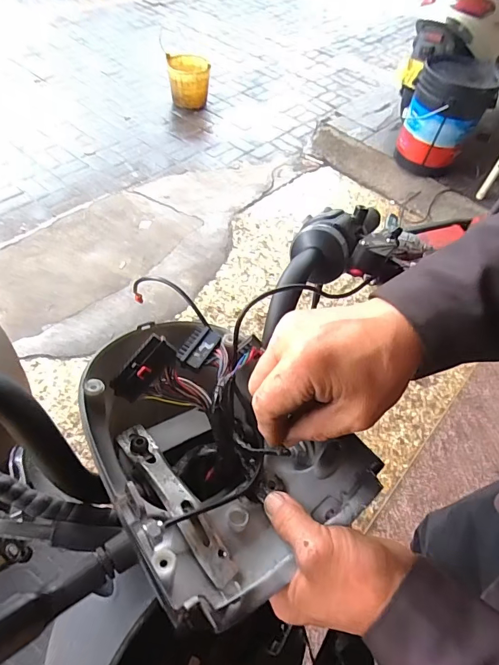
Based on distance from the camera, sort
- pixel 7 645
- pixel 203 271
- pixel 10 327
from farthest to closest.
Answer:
pixel 203 271 → pixel 10 327 → pixel 7 645

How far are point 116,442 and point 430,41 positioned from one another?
107.19 inches

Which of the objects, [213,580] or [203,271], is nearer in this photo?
[213,580]

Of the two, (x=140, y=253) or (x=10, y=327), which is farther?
(x=140, y=253)

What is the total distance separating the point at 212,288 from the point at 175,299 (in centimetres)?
16.2

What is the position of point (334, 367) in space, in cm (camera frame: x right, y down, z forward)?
(4.7, 1.9, 22.4)

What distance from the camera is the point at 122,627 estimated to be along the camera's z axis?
0.261m

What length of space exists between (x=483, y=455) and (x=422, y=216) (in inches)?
52.31

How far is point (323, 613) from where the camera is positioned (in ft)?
0.792

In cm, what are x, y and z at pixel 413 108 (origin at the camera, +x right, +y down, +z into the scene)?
(85.8, -117.6, 210.7)

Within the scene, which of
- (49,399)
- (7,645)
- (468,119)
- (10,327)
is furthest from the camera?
(468,119)

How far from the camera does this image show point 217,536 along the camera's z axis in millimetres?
272

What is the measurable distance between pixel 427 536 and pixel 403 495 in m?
0.550

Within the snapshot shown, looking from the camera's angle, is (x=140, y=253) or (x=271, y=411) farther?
(x=140, y=253)

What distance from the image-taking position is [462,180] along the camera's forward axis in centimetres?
219.9

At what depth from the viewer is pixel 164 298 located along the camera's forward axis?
62.83 inches

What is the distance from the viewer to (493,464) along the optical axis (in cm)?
131.8

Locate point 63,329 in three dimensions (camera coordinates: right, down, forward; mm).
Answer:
(-683, -11, 1477)

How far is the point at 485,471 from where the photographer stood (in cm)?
130.0

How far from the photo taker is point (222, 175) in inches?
93.00

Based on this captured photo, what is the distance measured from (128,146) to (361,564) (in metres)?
2.865

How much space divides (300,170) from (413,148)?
0.620 m

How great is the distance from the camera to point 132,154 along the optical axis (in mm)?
2554
